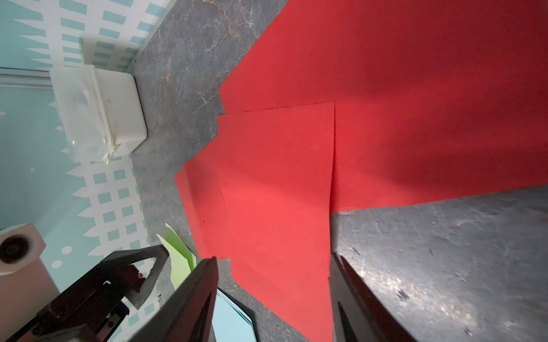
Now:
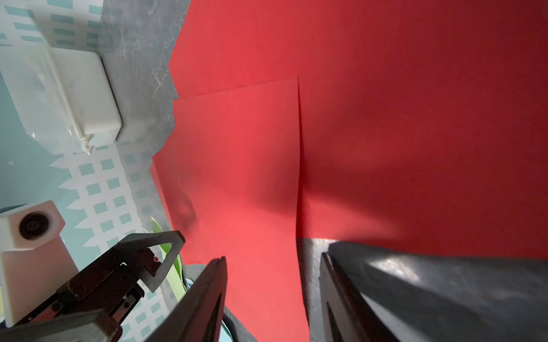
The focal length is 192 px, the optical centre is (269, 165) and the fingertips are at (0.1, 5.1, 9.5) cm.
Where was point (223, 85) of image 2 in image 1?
[271, 105]
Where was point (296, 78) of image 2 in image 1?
[333, 102]
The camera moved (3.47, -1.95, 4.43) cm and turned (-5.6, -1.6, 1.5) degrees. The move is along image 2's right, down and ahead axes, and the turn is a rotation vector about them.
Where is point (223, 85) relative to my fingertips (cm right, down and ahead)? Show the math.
Same point in image 1: (271, 105)
Lens distortion: small
Without the rotation = (271, 105) rotated by (5.6, 1.6, -1.5) degrees = (275, 84)
Parallax in x = 275 - 223 = 52 px
Pixels from centre = 275 - 269 = 6 px
Depth = (focal length * move right - pixels from centre * move ahead) / parallax = (192 * 3.47 - 6 * 4.43) / 52 = (666.24 - 26.58) / 52 = 639.66 / 52 = 12.3 cm
Right of the camera ~ -2.9 cm
Down from the camera ~ -4.8 cm
From the fingertips = (right, down, depth) - fingertips = (-2.9, -4.8, 12.3) - (0.1, 5.1, 9.5) = (-3.0, -9.9, 2.8) cm
Between the fingers? no
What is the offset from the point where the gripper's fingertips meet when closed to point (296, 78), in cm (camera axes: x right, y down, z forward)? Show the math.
Same point in image 1: (333, 102)
Lens distortion: small
Without the rotation = (333, 102) rotated by (5.6, 1.6, -1.5) degrees = (340, 78)
Parallax in x = 340 - 296 = 44 px
Pixels from centre = 340 - 269 = 71 px
Depth = (focal length * move right - pixels from centre * move ahead) / parallax = (192 * 3.47 - 71 * 4.43) / 44 = (666.24 - 314.53) / 44 = 351.71 / 44 = 8.0 cm
Right of the camera ~ 1.1 cm
Down from the camera ~ -3.4 cm
From the fingertips = (right, down, depth) - fingertips = (1.1, -3.4, 8.0) - (0.1, 5.1, 9.5) = (1.0, -8.5, -1.5) cm
Between the fingers? no
